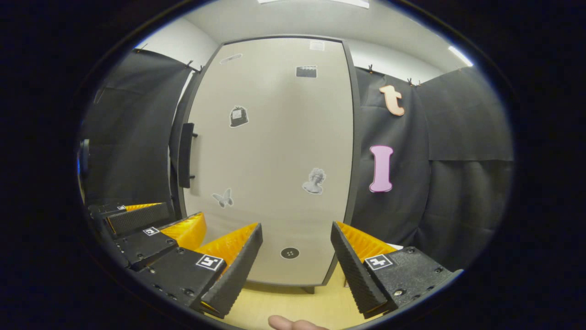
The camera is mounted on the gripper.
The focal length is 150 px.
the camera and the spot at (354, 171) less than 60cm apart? Yes.
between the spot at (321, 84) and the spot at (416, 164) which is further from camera The spot at (416, 164).
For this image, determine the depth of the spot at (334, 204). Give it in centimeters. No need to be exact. About 25cm.
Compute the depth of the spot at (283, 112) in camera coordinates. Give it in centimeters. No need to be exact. About 25cm.
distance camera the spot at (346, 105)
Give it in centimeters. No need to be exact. About 24cm.
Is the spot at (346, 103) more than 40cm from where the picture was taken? No.
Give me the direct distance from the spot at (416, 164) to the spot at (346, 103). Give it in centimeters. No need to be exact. About 87cm.
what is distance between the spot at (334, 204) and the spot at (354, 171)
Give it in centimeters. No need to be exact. About 8cm.
